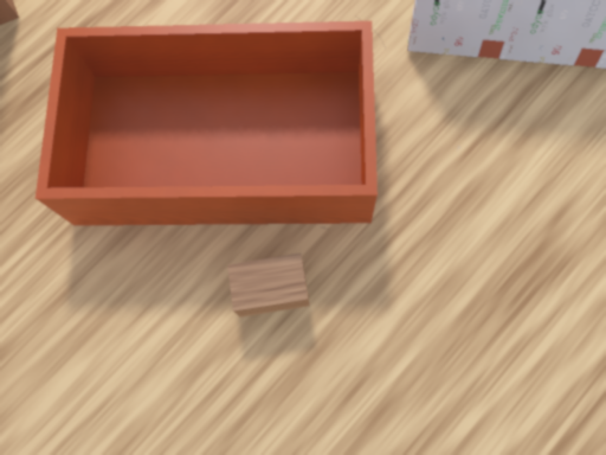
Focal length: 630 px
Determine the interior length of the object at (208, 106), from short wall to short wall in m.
about 0.15 m
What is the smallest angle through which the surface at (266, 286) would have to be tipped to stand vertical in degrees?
about 90°
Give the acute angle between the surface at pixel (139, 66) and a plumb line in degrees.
about 0°
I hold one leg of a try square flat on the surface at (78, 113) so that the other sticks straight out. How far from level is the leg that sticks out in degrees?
about 0°
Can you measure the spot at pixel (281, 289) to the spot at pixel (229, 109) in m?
about 0.11 m
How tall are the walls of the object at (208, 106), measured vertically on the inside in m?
about 0.04 m
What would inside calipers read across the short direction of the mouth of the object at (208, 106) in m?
about 0.08 m
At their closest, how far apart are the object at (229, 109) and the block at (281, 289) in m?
about 0.02 m
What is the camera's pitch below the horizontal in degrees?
about 74°
